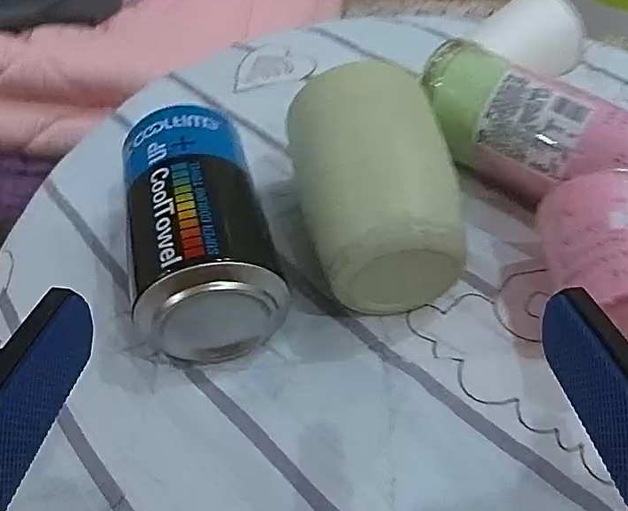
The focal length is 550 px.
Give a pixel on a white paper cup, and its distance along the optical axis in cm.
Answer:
(534, 28), 32.9 cm

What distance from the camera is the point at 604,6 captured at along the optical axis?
3.599 ft

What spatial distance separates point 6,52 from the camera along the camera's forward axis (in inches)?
29.94

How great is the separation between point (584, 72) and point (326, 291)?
0.962 feet

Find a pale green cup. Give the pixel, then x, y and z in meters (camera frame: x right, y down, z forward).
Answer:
(372, 190), at (0.024, -0.026, 0.221)

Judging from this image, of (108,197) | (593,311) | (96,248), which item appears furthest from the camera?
(108,197)

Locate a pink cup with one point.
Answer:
(615, 252)

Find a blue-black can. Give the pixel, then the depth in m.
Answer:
[197,224], 0.205 m

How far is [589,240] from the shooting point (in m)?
0.206

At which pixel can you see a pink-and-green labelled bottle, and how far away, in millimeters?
[529, 117], 255 millimeters

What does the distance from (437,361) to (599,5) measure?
124.8 centimetres

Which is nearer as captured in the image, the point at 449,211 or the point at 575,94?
the point at 449,211

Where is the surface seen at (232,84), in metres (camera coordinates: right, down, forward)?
(-0.060, -0.123, 0.382)

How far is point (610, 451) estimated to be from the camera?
0.273 feet

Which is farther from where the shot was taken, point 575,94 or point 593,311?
point 575,94

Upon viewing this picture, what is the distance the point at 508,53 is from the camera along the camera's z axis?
32.1 cm

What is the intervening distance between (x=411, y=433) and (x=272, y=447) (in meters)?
0.053

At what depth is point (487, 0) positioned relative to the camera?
183.2cm

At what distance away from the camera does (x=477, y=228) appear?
280 mm

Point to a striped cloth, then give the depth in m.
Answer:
(326, 483), 0.192 m

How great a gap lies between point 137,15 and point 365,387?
0.836m

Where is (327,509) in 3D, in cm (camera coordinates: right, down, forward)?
(0.5, 9.3, 18.5)

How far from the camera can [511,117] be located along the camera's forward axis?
0.852 ft
